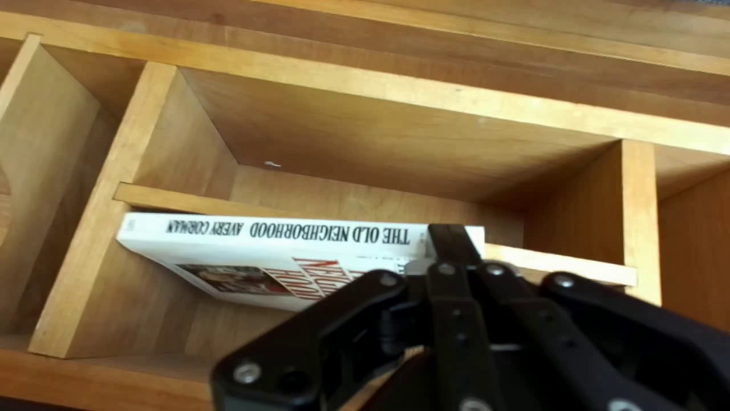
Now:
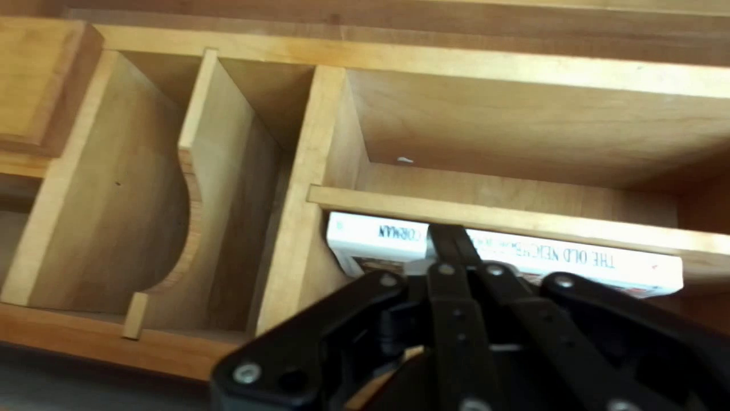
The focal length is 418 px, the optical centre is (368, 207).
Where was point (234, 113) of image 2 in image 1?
[68, 103]
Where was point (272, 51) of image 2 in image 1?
[100, 41]
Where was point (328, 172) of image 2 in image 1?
[145, 170]
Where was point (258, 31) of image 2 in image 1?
[136, 22]
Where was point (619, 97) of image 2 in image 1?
[441, 116]
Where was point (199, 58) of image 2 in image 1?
[20, 42]
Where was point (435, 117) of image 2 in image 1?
[284, 123]
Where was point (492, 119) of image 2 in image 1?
[338, 129]
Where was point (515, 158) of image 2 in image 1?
[374, 169]
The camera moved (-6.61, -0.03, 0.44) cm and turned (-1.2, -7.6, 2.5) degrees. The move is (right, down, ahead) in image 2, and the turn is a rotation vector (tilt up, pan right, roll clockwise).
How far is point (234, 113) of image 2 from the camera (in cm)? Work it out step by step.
In image 1: (68, 103)
Lens distortion: small
Corrected for the turn = (68, 103) rotated by (1.2, 7.6, -2.5) degrees = (140, 113)
Shift in x = 140 - 234 = -94 px
Pixels from centre = 140 - 368 = -228 px
Depth = (focal length × move right - pixels from centre × move ahead) / shift = (418 × (-6.61) - (-228) × 0.44) / (-94) = (-2762.98 - (-100.32)) / (-94) = -2662.66 / (-94) = 28.3 cm
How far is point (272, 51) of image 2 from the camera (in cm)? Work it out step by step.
In image 1: (100, 41)
Lens distortion: small
Corrected for the turn = (100, 41) rotated by (1.2, 7.6, -2.5) degrees = (164, 53)
Shift in x = 164 - 272 = -108 px
Pixels from centre = 164 - 368 = -204 px
Depth = (focal length × move right - pixels from centre × move ahead) / shift = (418 × (-6.61) - (-204) × 0.44) / (-108) = (-2762.98 - (-89.76)) / (-108) = -2673.22 / (-108) = 24.8 cm
